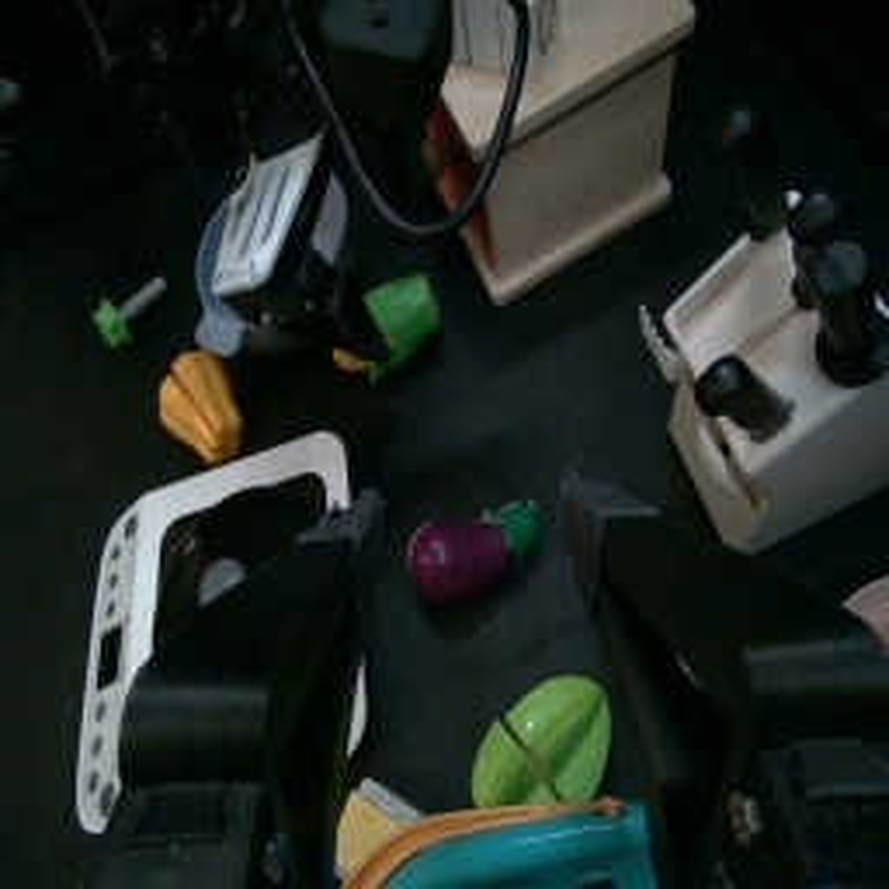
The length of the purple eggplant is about 0.08 m.
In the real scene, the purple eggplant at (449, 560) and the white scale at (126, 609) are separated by 0.20 m, point to point.
